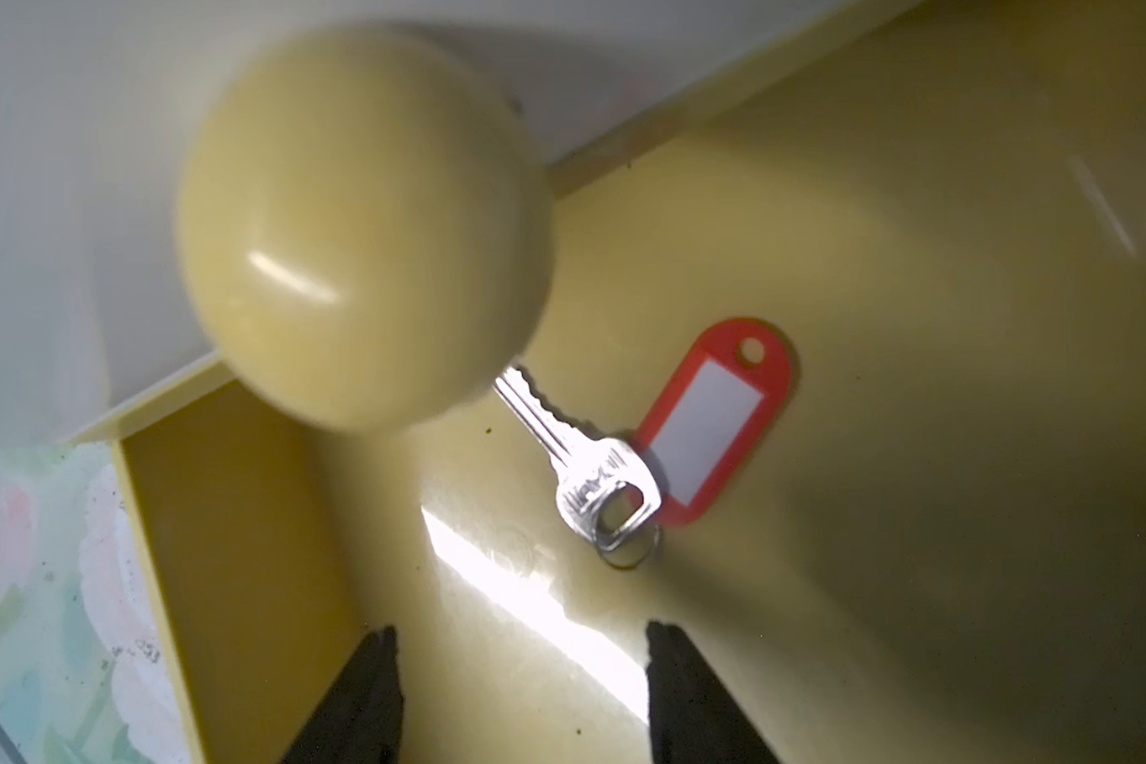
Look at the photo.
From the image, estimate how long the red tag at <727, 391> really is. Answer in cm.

4.1 centimeters.

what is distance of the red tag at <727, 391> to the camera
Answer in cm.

13.0 centimeters.

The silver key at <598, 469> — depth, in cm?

13.9 centimeters.

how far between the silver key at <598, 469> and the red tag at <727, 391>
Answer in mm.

35 millimeters.

